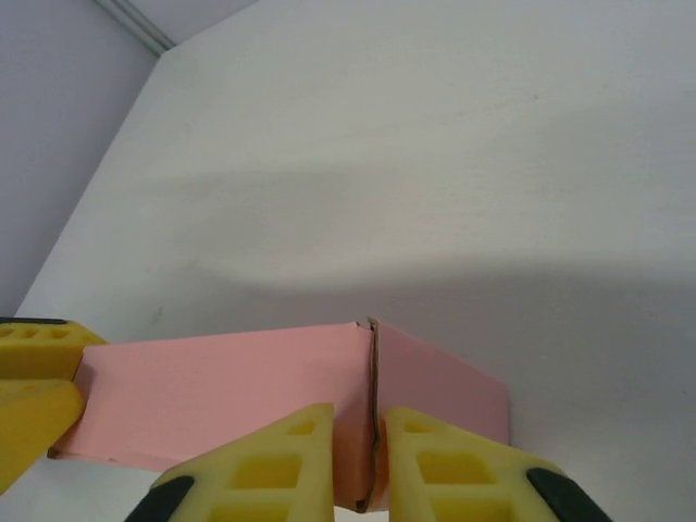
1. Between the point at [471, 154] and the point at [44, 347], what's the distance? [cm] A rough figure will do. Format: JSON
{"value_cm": 23}
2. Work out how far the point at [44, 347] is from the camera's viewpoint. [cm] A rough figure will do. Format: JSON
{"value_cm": 18}
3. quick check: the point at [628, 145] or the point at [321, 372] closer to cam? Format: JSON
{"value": "point at [321, 372]"}
